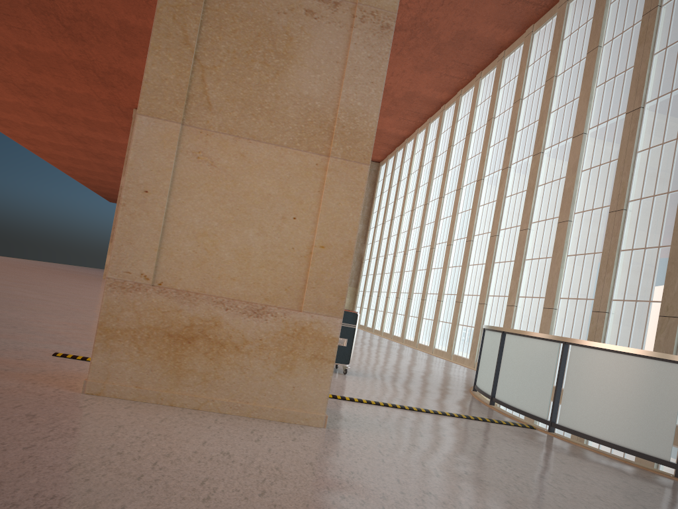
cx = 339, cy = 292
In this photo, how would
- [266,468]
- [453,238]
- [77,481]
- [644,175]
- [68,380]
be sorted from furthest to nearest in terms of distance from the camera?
[453,238] → [644,175] → [68,380] → [266,468] → [77,481]

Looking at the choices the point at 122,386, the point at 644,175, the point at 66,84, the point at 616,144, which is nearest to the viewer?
the point at 122,386

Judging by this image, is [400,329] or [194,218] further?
[400,329]

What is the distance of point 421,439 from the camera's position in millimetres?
8105

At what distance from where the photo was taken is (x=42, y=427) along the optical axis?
5.53 meters

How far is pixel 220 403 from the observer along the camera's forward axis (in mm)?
7466

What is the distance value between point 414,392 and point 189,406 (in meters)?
6.71

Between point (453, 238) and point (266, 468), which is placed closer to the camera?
point (266, 468)

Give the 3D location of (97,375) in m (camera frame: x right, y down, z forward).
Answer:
(-2.99, 1.02, 7.25)

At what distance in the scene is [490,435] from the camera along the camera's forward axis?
30.6ft

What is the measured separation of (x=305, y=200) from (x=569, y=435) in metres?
16.7

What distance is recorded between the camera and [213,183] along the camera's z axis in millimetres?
7486

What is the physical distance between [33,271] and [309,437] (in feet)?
146

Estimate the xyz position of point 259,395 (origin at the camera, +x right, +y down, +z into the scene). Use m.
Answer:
(-1.03, 1.33, 7.57)

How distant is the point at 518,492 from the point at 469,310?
2575 cm

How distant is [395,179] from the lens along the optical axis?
54.7m

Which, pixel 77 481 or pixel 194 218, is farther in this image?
pixel 194 218

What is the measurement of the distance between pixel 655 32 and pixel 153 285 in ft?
65.5

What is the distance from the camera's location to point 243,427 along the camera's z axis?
695 cm

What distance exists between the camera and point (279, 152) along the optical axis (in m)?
7.62

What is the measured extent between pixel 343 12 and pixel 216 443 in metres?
5.68

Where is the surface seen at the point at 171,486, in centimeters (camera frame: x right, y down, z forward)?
(-131, 151, 459)

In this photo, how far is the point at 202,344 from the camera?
745cm
